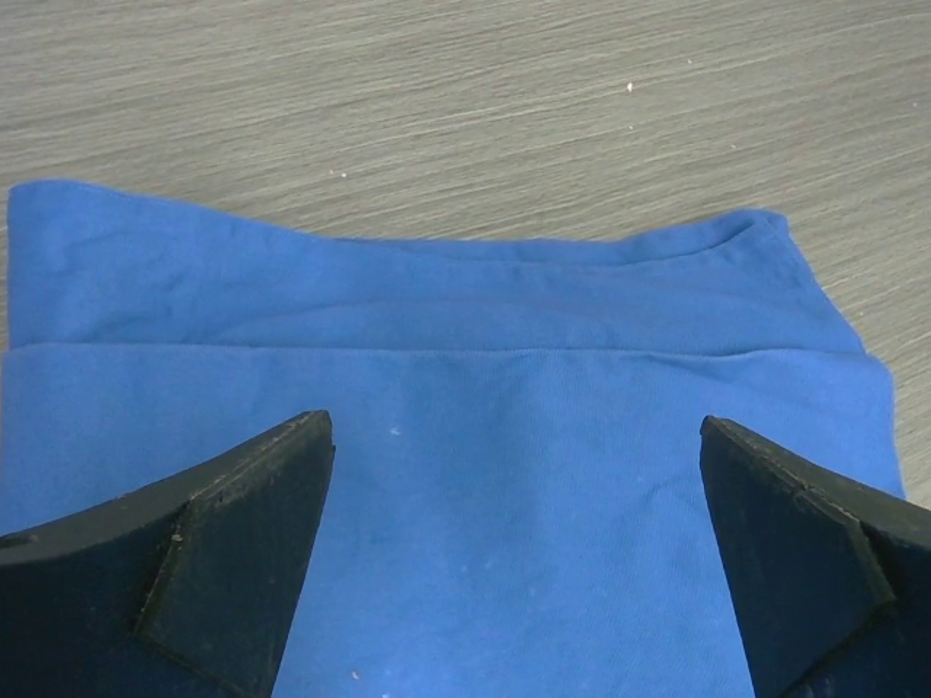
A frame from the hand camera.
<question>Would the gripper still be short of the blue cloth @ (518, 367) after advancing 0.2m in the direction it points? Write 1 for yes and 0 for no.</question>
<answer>0</answer>
